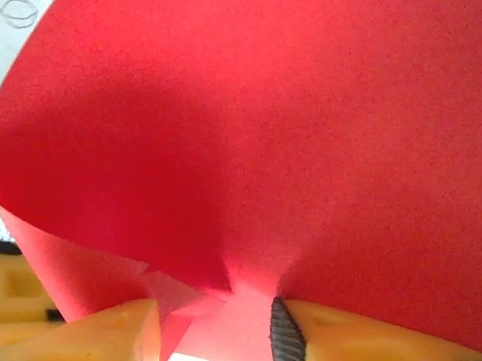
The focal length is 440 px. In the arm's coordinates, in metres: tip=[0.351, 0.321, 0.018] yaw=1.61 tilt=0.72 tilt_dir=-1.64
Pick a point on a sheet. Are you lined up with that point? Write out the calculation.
Sheet: pixel (304, 81)
Going straight down, the gripper lands at: (230, 309)
Error right in the image ≈ 0.014 m
Error up in the image ≈ 0.051 m
Image right, in the arm's axes = (cos(yaw), sin(yaw)) = (cos(1.61), sin(1.61)) = (-0.039, 0.999)
Image up, in the arm's axes = (-sin(yaw), cos(yaw)) = (-0.999, -0.039)
Move = error right * image right + error up * image up = 0.014 * (-0.039, 0.999) + 0.051 * (-0.999, -0.039) = (-0.051, 0.012) m
New position = tip + move = (0.351, 0.321) + (-0.051, 0.012) = (0.300, 0.333) m
Distance to move = sqrt((-0.051)^2 + 0.012^2) = 0.052 m
Lined up (within 0.02 m)? 0.052 >= 0.02, so no
